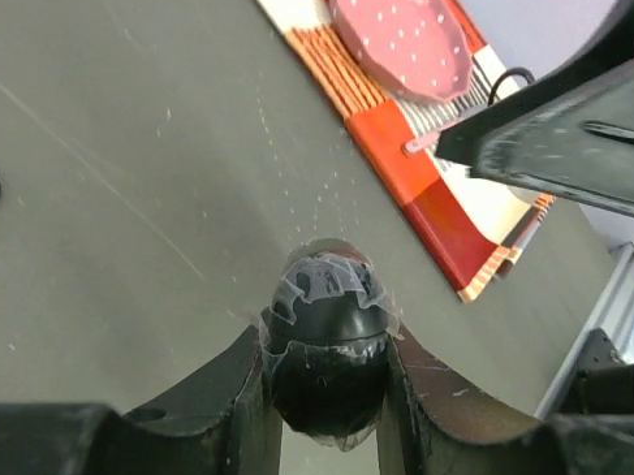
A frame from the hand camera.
Camera-to-surface at [190, 391] range (mm)?

86

Tell me the distance from the viewpoint to the surface at [343, 150]. Report lengths in mm.

449

Camera distance of the surface at [579, 11] (mm)?

642

Can you tell how far the surface at [510, 388] is from the camera (mm)?

458

Tell me which of the surface at [582, 396] and the surface at [119, 54] sits nearer to the lens.

surface at [119, 54]

How far away does the surface at [151, 237] sit from the point where this was shot (mm)?

319

Taking depth into account, what's the distance between the surface at [582, 396] and the surface at [510, 388] (mm)?

89

